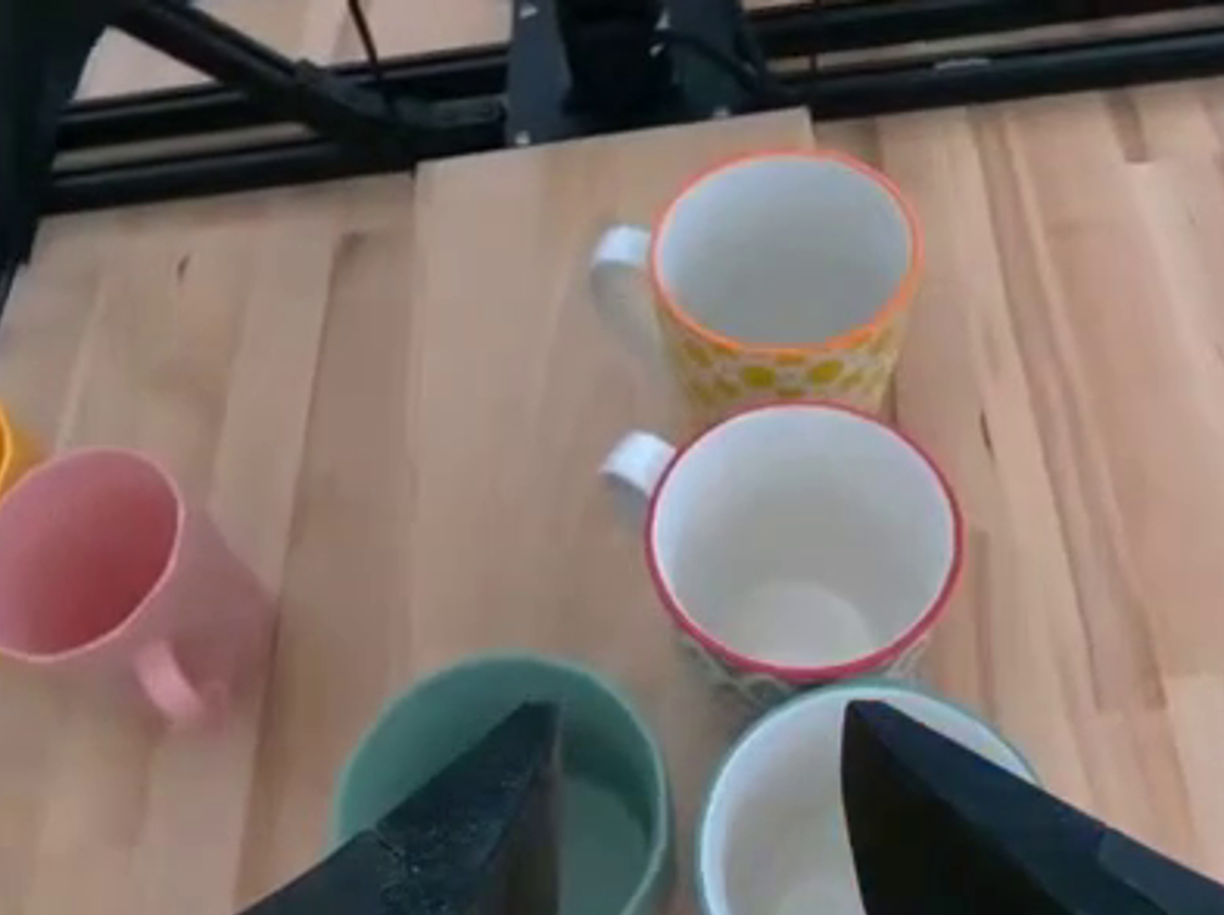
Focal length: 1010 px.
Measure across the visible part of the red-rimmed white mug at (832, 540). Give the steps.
Actual size ≈ 8.3 cm
Edges: (653, 578), (961, 513)
Apparent size = √((961 − 653)² + (578 − 513)²) = 315 px
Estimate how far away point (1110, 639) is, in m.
0.40
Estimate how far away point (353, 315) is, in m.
0.53
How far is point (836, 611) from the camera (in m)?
0.36
